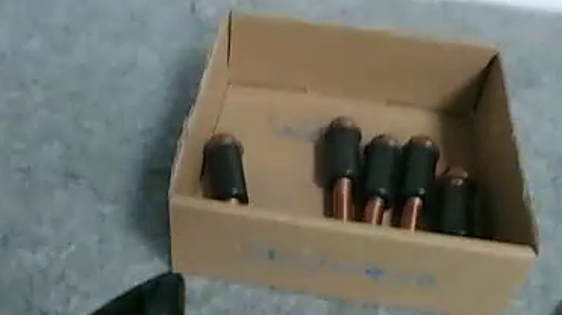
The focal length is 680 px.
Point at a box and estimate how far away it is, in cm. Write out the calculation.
Pixel: (347, 262)
Edges: (181, 135), (528, 191)
Apparent size = √((528 - 181)² + (191 - 135)²) = 351 px
Real size ≈ 16.0 cm
Depth = focal length · real size / apparent size = 680 · 16.0 / 351 = 31.0 cm
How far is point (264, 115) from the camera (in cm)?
40.7
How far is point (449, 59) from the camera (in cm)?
38.9
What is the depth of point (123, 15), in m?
0.477
